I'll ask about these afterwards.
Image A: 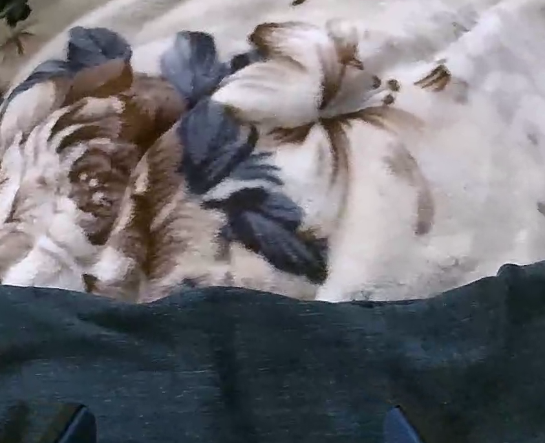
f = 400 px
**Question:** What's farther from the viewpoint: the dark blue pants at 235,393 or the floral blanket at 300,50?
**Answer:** Probably the floral blanket.

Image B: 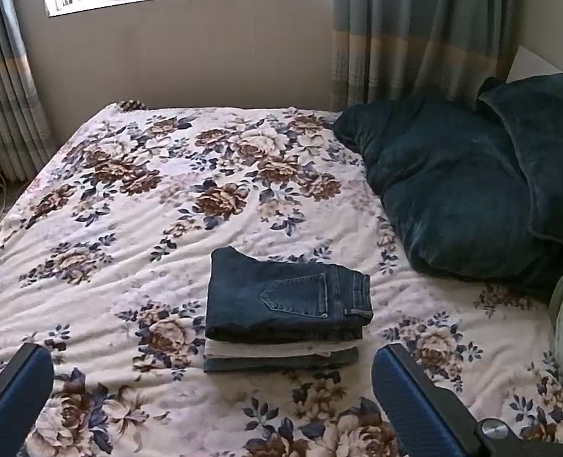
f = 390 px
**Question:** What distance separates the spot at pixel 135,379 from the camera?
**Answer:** It's 688 mm away.

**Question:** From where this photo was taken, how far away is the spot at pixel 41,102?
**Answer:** Around 1826 mm.

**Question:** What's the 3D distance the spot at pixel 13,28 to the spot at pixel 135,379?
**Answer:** Straight line: 1818 mm.

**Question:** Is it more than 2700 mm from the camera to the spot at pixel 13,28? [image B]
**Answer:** no

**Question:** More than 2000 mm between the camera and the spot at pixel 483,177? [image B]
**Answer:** no

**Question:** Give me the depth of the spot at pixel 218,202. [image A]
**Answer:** Maybe 201 mm.

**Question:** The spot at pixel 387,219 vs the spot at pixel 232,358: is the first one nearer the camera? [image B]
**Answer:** no

